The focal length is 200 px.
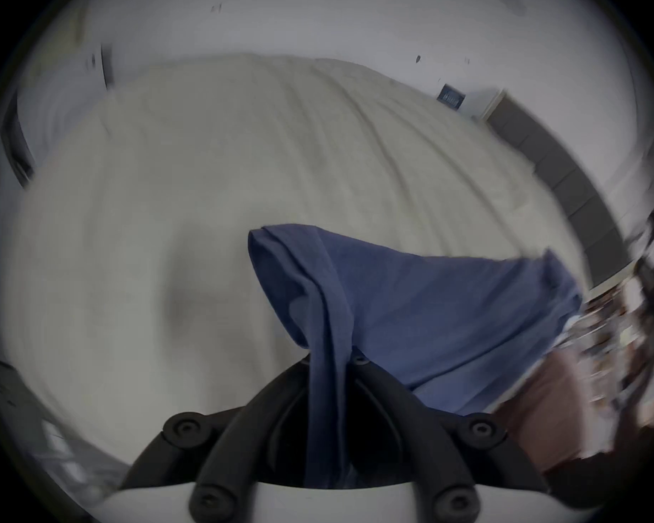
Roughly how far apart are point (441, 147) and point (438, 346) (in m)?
0.407

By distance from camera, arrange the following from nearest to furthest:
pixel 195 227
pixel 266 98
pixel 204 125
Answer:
pixel 195 227
pixel 204 125
pixel 266 98

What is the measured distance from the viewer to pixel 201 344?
119mm

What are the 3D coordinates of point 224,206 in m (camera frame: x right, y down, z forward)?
(-0.094, -0.050, 0.165)

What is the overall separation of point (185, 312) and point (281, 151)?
0.635 ft

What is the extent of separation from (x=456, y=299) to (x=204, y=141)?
34.3cm

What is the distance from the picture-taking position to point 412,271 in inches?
6.90

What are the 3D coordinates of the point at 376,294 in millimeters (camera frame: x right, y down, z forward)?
(40, 27, 158)

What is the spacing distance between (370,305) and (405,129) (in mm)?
375

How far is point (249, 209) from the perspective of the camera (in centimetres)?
17.0

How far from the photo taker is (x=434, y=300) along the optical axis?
172mm

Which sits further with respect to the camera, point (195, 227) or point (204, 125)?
point (204, 125)

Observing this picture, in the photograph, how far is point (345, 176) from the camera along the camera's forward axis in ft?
0.703

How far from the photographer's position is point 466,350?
0.159 metres

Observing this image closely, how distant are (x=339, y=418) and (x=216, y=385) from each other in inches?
3.59

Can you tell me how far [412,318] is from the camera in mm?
161

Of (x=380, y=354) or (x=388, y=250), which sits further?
(x=388, y=250)

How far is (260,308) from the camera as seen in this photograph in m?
0.140

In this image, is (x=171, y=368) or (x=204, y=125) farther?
(x=204, y=125)

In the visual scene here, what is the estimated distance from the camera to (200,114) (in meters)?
0.219

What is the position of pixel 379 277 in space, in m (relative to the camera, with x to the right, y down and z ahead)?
(0.044, 0.014, 0.164)

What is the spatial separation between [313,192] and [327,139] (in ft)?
0.346

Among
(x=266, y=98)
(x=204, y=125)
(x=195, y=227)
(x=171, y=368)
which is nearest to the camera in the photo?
(x=171, y=368)
